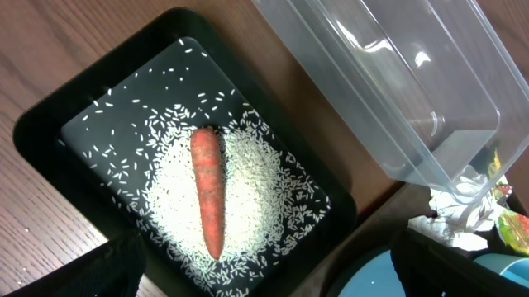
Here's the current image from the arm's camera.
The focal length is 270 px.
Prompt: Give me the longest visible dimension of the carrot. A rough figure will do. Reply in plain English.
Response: 127mm.

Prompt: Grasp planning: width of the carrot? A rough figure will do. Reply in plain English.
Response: My estimate is 24mm.

